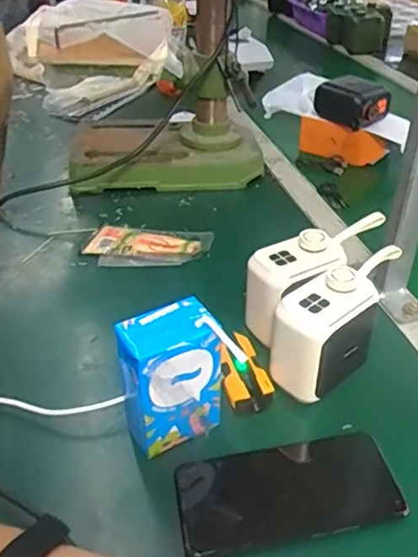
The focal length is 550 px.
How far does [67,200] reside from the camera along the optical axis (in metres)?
0.783

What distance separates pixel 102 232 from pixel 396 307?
1.200ft

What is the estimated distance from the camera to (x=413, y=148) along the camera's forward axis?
489mm

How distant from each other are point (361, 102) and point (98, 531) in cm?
67.9

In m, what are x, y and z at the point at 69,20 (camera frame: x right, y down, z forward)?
(-0.180, -0.335, 0.718)

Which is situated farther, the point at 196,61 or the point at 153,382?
the point at 196,61

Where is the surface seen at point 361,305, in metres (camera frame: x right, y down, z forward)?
(0.125, 0.022, 0.445)

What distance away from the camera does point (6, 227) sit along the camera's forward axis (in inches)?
28.91

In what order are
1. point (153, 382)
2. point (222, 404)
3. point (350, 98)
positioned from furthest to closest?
point (350, 98)
point (222, 404)
point (153, 382)

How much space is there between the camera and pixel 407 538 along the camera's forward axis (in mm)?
374

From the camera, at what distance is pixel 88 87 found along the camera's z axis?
109.8cm

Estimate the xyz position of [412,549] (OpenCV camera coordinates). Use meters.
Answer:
(0.137, 0.182, 0.369)

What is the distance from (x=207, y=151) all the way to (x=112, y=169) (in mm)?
159

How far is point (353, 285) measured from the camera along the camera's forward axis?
45.1 cm

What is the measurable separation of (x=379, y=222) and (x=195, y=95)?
0.415 m

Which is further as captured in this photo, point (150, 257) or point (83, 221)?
point (83, 221)

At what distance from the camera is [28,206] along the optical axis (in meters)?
0.767

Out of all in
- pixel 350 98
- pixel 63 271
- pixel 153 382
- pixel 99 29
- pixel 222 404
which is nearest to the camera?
pixel 153 382

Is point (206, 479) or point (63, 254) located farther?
point (63, 254)

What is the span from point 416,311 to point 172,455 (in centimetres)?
29.9

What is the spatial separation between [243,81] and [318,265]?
41.7cm

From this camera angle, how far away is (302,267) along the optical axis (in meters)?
0.487

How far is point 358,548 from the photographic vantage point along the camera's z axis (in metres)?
0.366
